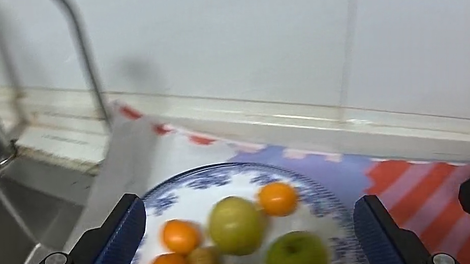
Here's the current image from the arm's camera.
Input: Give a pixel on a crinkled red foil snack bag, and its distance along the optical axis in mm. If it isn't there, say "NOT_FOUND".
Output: NOT_FOUND
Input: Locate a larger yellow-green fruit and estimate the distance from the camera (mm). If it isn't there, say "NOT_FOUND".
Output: (235, 225), 235 millimetres
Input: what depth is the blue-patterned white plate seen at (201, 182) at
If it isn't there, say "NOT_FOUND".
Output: 312 millimetres
